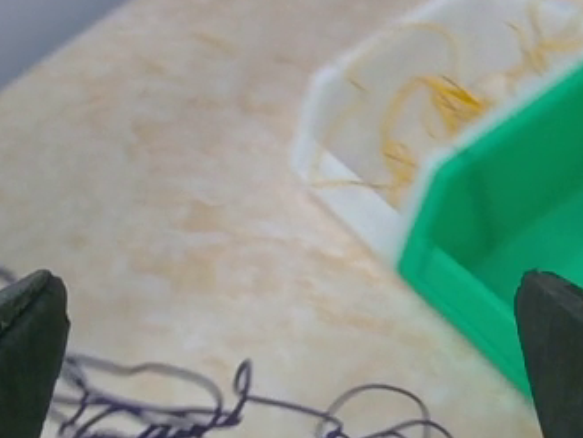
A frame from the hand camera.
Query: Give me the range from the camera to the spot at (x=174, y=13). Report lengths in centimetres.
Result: 74 cm
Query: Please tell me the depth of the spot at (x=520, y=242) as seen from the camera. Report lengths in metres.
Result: 0.44 m
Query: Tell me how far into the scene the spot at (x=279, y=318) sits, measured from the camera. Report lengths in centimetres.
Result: 46 cm
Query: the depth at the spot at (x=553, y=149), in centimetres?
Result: 42 cm
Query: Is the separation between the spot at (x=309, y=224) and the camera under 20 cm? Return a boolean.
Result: False
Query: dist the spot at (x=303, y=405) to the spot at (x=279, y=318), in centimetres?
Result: 6 cm
